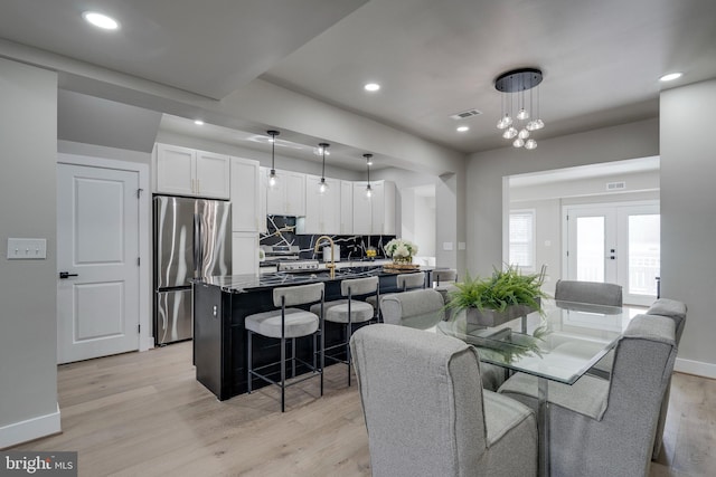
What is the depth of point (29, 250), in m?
2.221
